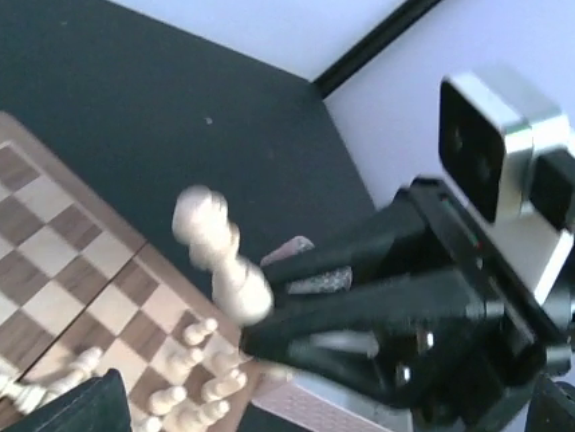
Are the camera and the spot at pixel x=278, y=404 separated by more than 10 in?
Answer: Yep
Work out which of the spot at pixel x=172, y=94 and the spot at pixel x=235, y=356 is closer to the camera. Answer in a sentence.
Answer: In this photo, of the spot at pixel x=172, y=94 and the spot at pixel x=235, y=356, the one closer to the camera is the spot at pixel x=235, y=356.
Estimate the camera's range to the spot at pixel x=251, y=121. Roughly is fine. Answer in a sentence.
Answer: The spot at pixel x=251, y=121 has a depth from the camera of 28 in.
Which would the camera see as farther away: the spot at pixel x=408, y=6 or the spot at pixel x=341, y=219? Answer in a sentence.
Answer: Comparing the spot at pixel x=341, y=219 and the spot at pixel x=408, y=6, the more distant object is the spot at pixel x=408, y=6.
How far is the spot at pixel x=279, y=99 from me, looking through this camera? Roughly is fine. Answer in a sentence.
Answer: Seen from the camera, the spot at pixel x=279, y=99 lies at a depth of 31 in.
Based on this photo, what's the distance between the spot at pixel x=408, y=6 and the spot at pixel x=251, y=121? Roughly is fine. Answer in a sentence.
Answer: The vector from the spot at pixel x=408, y=6 to the spot at pixel x=251, y=121 has a length of 14 in.
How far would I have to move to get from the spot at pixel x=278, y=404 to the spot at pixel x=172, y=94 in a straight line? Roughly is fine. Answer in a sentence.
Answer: The Euclidean distance from the spot at pixel x=278, y=404 to the spot at pixel x=172, y=94 measures 14 in.
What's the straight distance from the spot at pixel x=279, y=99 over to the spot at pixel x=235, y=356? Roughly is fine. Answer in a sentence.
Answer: Between the spot at pixel x=279, y=99 and the spot at pixel x=235, y=356, the distance is 19 in.
